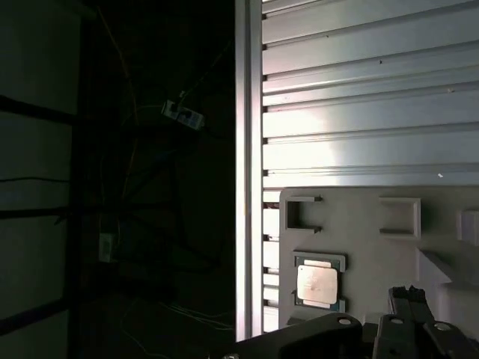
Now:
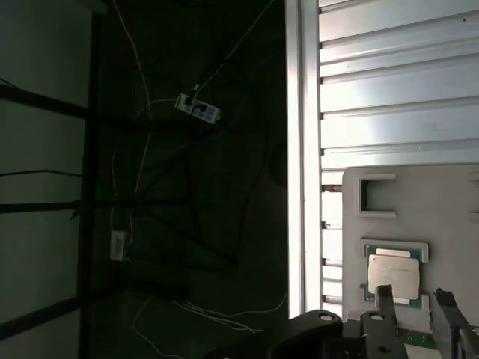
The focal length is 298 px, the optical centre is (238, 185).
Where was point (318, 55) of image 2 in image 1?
[261, 87]
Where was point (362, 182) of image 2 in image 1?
[290, 202]
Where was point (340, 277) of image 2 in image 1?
[277, 284]
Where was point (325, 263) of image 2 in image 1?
[267, 271]
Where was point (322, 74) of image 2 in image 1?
[264, 103]
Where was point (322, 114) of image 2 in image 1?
[265, 139]
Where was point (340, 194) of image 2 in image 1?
[277, 211]
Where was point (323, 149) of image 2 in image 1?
[267, 170]
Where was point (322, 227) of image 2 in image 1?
[263, 240]
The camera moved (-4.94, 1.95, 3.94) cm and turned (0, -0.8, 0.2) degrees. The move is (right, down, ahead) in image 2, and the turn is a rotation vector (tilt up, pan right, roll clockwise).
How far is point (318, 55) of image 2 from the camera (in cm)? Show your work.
In image 1: (261, 87)
Lens distortion: small
Without the rotation = (261, 87) rotated by (0, 0.8, -0.2) degrees = (265, 87)
Disparity in x = 265 − 318 = -53 px
Pixels from centre = 265 − 238 = 27 px
Depth = (focal length × move right − pixels from centre × move ahead) / disparity = (298 × (-4.94) − 27 × 3.94) / (-53) = (-1472.12 − 106.38) / (-53) = -1578.5 / (-53) = 29.8 cm
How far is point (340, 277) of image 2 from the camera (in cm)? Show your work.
In image 1: (277, 284)
Lens distortion: small
Without the rotation = (277, 284) rotated by (0, 0.8, -0.2) degrees = (282, 284)
Disparity in x = 282 − 340 = -58 px
Pixels from centre = 282 − 238 = 44 px
Depth = (focal length × move right − pixels from centre × move ahead) / disparity = (298 × (-4.94) − 44 × 3.94) / (-58) = (-1472.12 − 173.36) / (-58) = -1645.48 / (-58) = 28.4 cm
